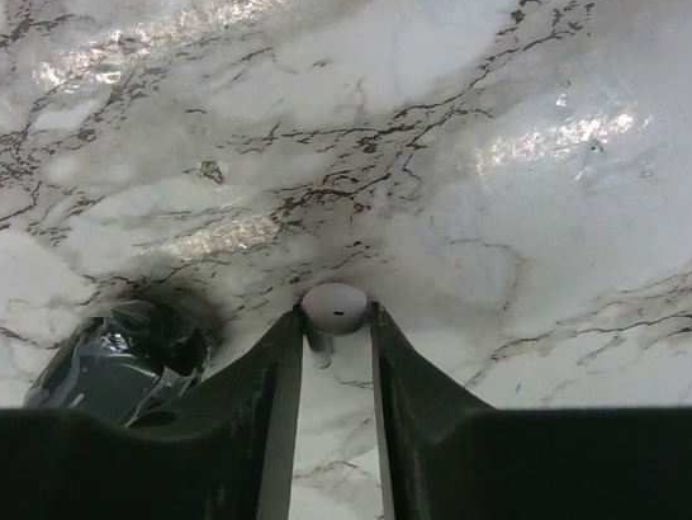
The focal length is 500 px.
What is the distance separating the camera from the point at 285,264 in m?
0.144

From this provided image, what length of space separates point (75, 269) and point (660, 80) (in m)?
0.165

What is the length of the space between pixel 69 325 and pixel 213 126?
83mm

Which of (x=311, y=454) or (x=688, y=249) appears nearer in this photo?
(x=688, y=249)

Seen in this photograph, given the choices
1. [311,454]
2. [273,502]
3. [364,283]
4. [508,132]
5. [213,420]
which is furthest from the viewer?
[311,454]

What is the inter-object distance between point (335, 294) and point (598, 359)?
0.086 metres

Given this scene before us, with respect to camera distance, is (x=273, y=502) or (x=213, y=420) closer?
(x=213, y=420)

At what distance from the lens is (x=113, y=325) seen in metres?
0.133

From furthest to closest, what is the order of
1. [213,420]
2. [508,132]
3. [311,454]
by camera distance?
[311,454], [508,132], [213,420]

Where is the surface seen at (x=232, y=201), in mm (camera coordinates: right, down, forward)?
(-31, -16, 135)

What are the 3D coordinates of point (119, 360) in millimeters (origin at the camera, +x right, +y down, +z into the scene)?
(-60, 27, 133)

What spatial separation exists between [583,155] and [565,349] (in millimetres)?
62

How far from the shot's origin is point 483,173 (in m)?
0.128

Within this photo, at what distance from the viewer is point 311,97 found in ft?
0.398

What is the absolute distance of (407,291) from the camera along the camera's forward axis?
146 mm

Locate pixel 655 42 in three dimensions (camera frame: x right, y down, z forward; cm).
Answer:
(7.1, -5.0, 11.1)

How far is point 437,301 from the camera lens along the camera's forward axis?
0.482 ft

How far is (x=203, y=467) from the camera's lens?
5.5 centimetres

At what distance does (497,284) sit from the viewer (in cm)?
14.3

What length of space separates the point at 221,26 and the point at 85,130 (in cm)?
4.5

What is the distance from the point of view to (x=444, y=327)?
151 millimetres

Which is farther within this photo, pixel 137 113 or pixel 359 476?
pixel 359 476

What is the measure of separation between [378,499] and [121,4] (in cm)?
18.0
